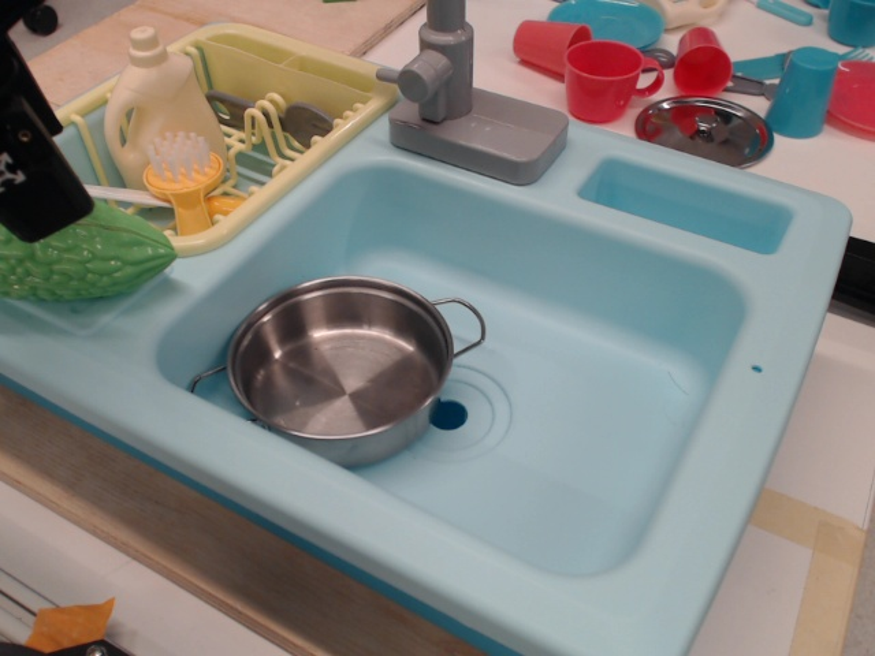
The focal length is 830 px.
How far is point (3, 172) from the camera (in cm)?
24.1
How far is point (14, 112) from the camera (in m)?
0.24
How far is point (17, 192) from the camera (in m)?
0.27
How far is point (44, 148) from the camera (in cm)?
25.2
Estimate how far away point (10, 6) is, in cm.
24.6
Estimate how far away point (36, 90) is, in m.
0.31
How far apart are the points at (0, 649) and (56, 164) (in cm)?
15.3
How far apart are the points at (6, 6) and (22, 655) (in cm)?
19.8
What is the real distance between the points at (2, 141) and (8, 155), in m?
0.004
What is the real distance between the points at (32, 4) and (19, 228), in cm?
6.9
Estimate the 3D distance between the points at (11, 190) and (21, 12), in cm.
5.4
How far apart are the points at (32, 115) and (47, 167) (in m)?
0.02
